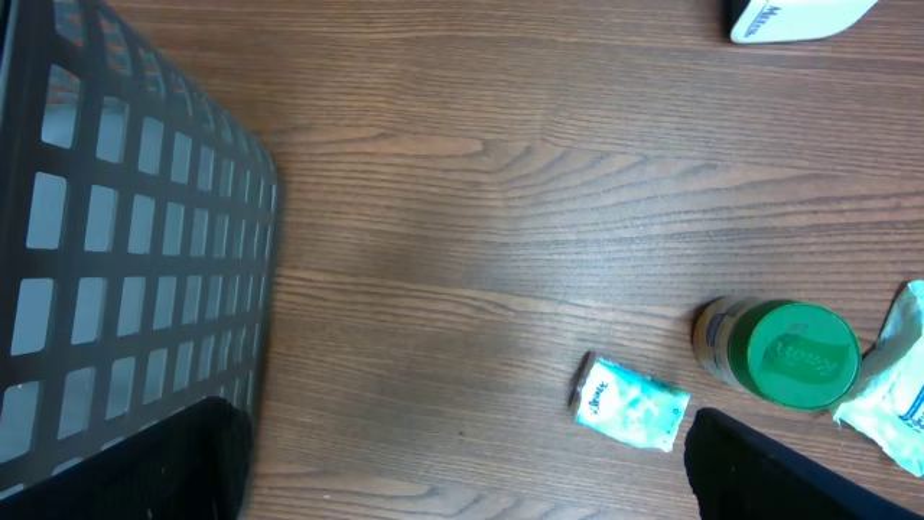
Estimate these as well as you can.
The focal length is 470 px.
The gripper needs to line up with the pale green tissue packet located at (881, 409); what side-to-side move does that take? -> right by 0.297m
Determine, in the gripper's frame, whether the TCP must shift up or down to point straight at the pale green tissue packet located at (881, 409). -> down
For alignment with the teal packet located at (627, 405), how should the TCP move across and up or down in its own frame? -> right by 0.120m, then down by 0.173m
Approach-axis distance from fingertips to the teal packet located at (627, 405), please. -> 0.191m
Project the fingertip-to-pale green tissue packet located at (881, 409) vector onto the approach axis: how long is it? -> 0.180m
